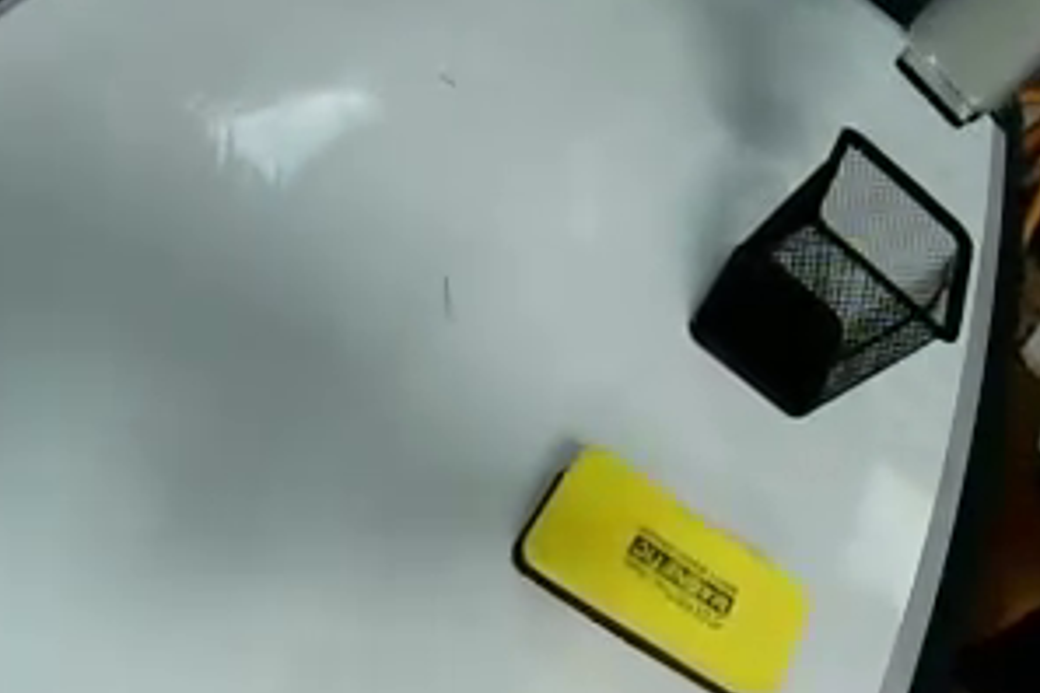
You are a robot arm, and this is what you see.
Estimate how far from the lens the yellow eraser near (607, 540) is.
26.2 cm
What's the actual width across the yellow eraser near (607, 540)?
5.1 cm
